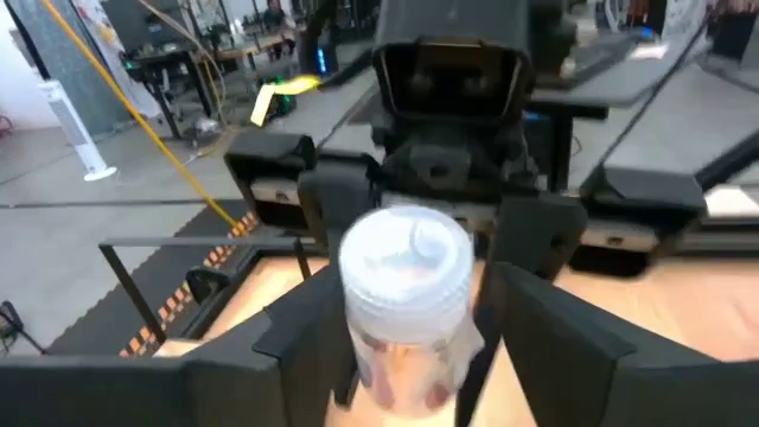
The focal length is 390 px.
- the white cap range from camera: 8.9 cm
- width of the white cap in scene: 2.9 cm
